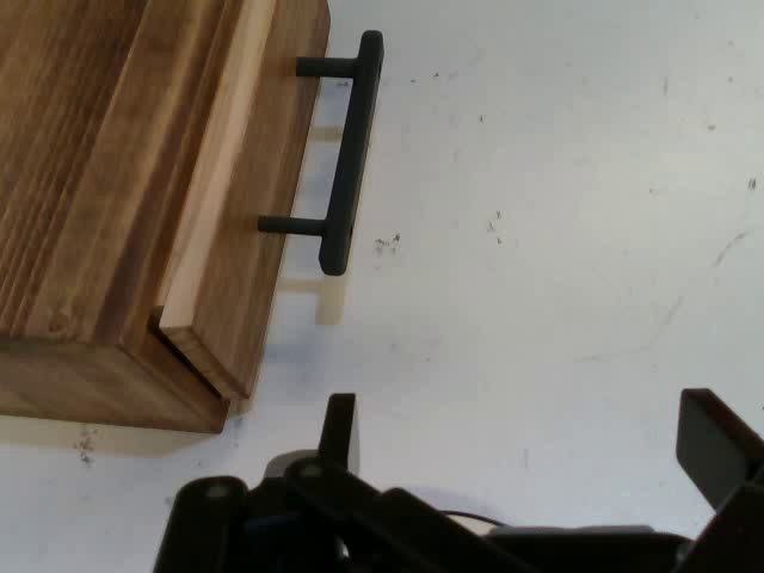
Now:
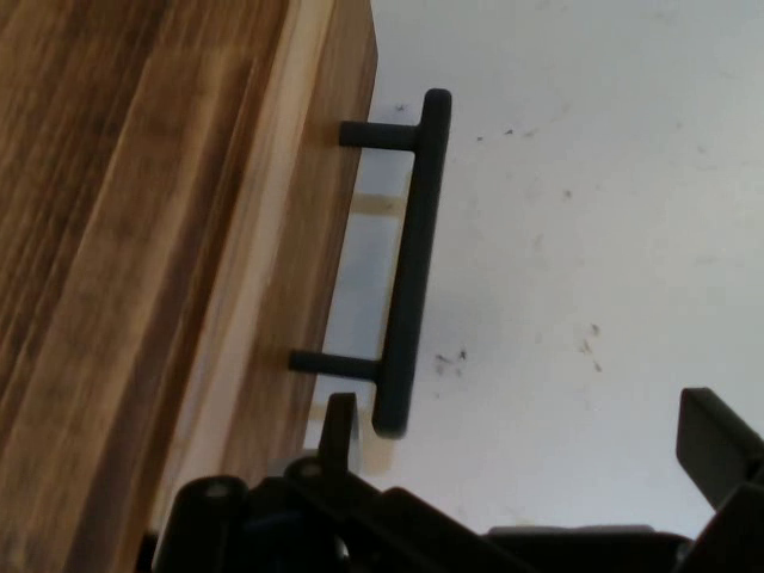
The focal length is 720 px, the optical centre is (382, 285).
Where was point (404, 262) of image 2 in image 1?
[343, 151]
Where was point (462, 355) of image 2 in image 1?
[396, 238]
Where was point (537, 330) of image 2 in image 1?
[454, 216]
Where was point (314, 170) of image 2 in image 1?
[274, 84]
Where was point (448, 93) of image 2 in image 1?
[379, 33]
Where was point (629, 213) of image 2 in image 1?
[526, 129]
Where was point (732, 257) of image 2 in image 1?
[603, 156]
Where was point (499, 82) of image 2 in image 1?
[428, 39]
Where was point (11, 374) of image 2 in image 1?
[56, 205]
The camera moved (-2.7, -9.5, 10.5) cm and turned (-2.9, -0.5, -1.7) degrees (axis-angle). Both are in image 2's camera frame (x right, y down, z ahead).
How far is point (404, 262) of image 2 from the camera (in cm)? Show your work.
Same point in image 1: (343, 151)
Lens distortion: small
With the camera's turn undone = (343, 151) rotated by (2.9, 0.5, 1.7) degrees = (353, 112)
Shift in y = 112 - 262 = -150 px
Pixels from centre = 112 - 285 = -173 px
Depth = (focal length · move down - pixels from centre · move ahead) / shift = (720 · (-9.5) - (-173) · 10.5) / (-150) = (-6840 - (-1816.5)) / (-150) = -5023.5 / (-150) = 33.5 cm
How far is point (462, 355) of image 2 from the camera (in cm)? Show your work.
Same point in image 1: (396, 238)
Lens distortion: small
With the camera's turn undone = (396, 238) rotated by (2.9, 0.5, 1.7) degrees = (404, 202)
Shift in y = 202 - 355 = -153 px
Pixels from centre = 202 - 285 = -83 px
Depth = (focal length · move down - pixels from centre · move ahead) / shift = (720 · (-9.5) - (-83) · 10.5) / (-153) = (-6840 - (-871.5)) / (-153) = -5968.5 / (-153) = 39.0 cm
